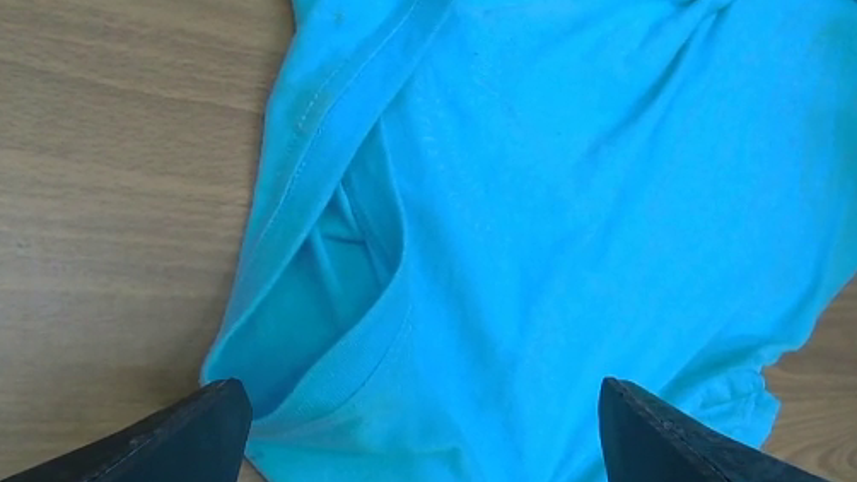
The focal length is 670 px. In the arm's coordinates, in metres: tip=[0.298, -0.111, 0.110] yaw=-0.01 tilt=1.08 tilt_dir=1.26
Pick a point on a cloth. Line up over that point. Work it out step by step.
Cloth: at (586, 141)
Going straight down, the gripper lands at: (333, 394)
Gap right in the picture ~ 0.127 m
Gap up in the picture ~ 0.113 m
Picture right, in the arm's axes = (cos(yaw), sin(yaw)) = (cos(-0.01), sin(-0.01)) = (1.000, -0.010)
Picture up, in the arm's axes = (-sin(yaw), cos(yaw)) = (0.010, 1.000)
Move = gap right * picture right + gap up * picture up = 0.127 * (1.000, -0.010) + 0.113 * (0.010, 1.000) = (0.128, 0.112) m
New position = tip + move = (0.298, -0.111) + (0.128, 0.112) = (0.426, 0.001) m
Length of the move = sqrt(0.128**2 + 0.112**2) = 0.170 m
Lined up to begin with (within 0.02 m)? 0.170 >= 0.02, so no
